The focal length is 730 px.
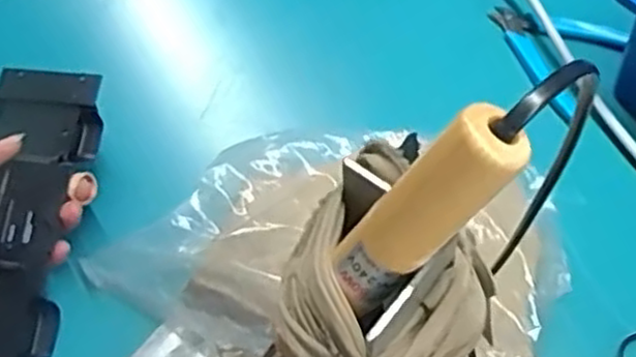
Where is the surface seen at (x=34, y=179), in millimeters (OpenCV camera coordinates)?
(-182, 0, 477)

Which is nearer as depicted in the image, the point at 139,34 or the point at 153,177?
the point at 153,177

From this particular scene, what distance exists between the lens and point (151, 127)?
544 mm

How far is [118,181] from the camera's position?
50.7cm

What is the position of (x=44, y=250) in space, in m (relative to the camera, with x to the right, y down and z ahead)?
(-0.170, 0.045, 0.462)

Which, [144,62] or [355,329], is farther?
[144,62]

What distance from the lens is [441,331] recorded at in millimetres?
212

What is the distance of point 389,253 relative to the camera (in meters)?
0.19

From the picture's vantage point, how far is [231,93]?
55.2 centimetres

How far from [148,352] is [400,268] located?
0.974 feet

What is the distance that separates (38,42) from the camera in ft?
2.13

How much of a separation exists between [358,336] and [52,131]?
358mm

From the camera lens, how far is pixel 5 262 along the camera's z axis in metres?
0.46

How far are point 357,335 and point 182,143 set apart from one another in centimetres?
35.0

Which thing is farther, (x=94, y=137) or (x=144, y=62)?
(x=144, y=62)

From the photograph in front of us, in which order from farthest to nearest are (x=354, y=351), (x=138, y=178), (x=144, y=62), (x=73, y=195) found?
(x=144, y=62), (x=138, y=178), (x=73, y=195), (x=354, y=351)

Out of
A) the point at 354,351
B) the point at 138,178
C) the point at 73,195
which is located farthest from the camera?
the point at 138,178

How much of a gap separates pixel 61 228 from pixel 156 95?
0.452 ft

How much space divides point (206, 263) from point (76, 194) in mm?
101

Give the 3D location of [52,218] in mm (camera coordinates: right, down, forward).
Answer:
(-167, 25, 466)

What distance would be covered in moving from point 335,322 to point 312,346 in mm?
15

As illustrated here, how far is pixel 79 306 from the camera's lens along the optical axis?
1.547 ft

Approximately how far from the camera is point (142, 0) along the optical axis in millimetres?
620
